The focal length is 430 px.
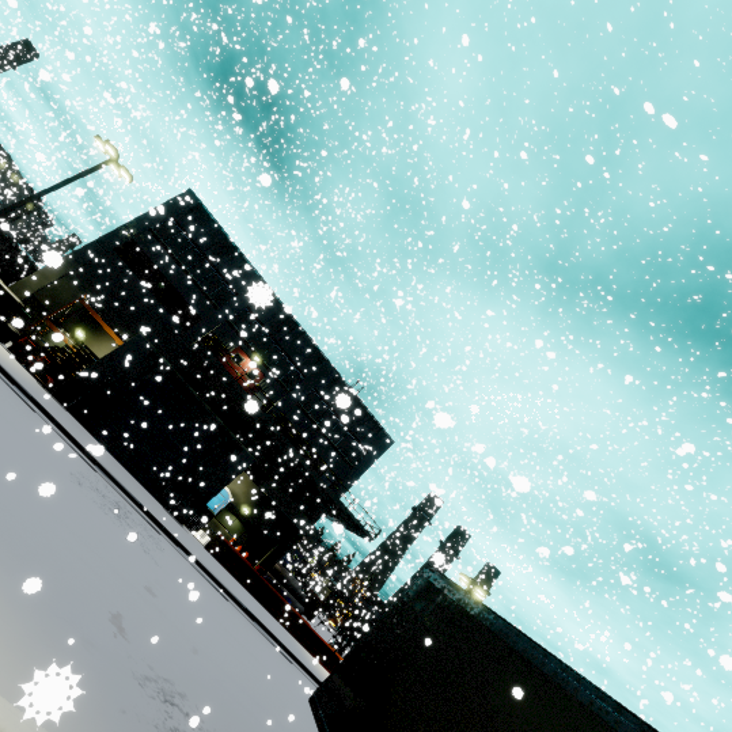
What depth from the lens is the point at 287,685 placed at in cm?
1518

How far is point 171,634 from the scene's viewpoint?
9.96 meters

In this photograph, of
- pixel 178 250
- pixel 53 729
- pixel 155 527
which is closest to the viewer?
pixel 53 729

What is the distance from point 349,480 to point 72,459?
857 inches

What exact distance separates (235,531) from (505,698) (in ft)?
97.7

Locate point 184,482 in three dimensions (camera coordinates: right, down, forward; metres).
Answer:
(-9.54, 6.21, 22.95)

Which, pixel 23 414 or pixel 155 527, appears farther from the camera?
pixel 155 527

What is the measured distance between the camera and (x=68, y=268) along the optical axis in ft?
96.2

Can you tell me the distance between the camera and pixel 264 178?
573 centimetres

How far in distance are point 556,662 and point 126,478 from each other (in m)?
20.3

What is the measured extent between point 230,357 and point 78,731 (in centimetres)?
2873

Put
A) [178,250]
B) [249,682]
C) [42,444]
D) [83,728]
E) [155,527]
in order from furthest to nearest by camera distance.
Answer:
[178,250] > [155,527] > [42,444] > [249,682] > [83,728]

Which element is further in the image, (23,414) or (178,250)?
(178,250)

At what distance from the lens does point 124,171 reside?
78.3 feet

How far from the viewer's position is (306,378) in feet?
113

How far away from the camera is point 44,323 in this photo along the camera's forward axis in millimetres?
28604

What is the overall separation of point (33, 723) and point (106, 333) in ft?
97.4

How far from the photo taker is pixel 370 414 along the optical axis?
36.4 meters

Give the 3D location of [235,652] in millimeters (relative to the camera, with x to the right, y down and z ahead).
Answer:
(-4019, 8893, 13105)

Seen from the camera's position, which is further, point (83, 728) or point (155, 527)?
point (155, 527)

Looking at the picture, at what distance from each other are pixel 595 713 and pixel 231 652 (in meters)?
12.1

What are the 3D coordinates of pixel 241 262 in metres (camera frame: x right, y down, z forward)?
(-9.43, -7.73, 34.00)

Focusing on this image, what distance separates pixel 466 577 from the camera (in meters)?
28.4
